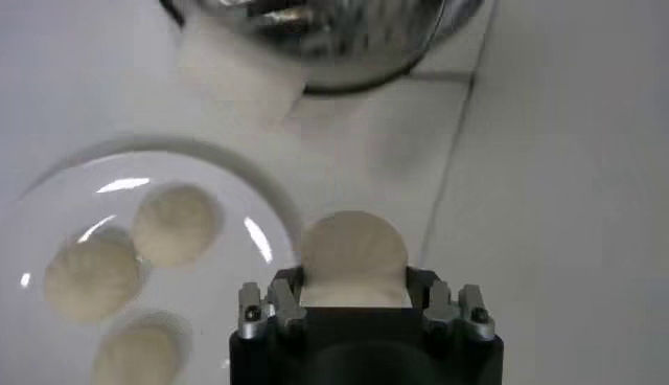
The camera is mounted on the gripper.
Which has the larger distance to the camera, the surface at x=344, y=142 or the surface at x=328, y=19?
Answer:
When the surface at x=344, y=142 and the surface at x=328, y=19 are compared by camera distance, the farther is the surface at x=344, y=142.
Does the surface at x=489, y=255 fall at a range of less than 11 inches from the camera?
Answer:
no
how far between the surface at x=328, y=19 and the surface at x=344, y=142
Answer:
In the real scene, the surface at x=328, y=19 and the surface at x=344, y=142 are separated by 7.4 inches, point to point.
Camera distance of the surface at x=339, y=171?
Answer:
In this image, the depth of the surface at x=339, y=171 is roughly 19.3 inches.
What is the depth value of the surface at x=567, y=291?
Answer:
Seen from the camera, the surface at x=567, y=291 lies at a depth of 24.1 inches.
